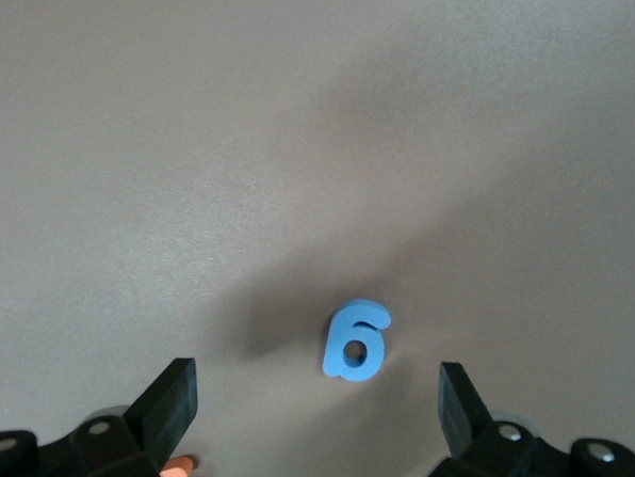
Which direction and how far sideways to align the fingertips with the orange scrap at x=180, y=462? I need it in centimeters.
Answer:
6.2 left
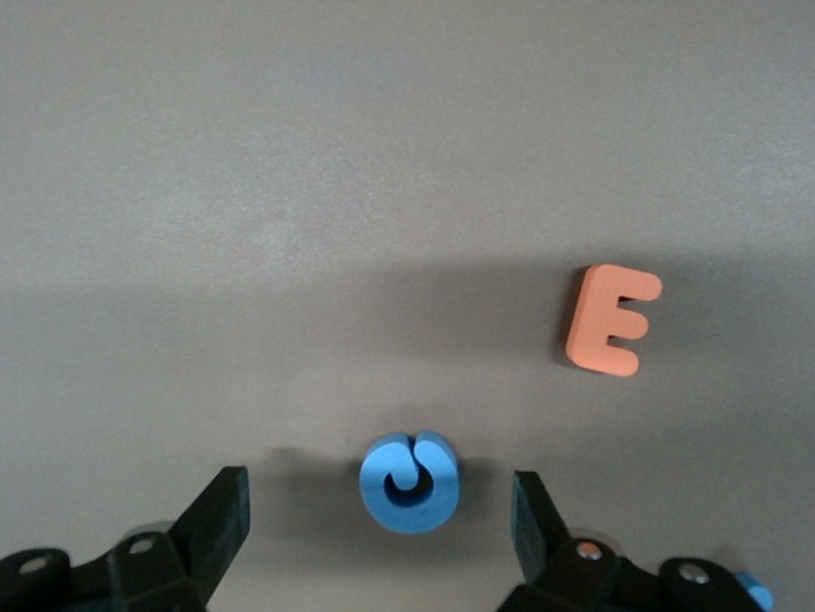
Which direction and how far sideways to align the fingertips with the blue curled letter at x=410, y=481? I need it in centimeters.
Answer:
1.0 right
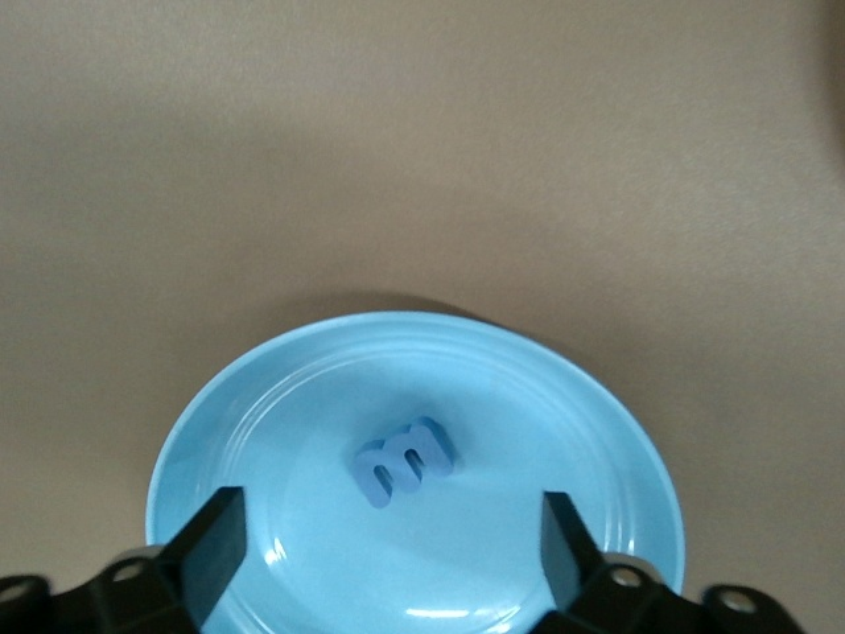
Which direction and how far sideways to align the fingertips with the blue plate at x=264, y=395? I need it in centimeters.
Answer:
4.8 left
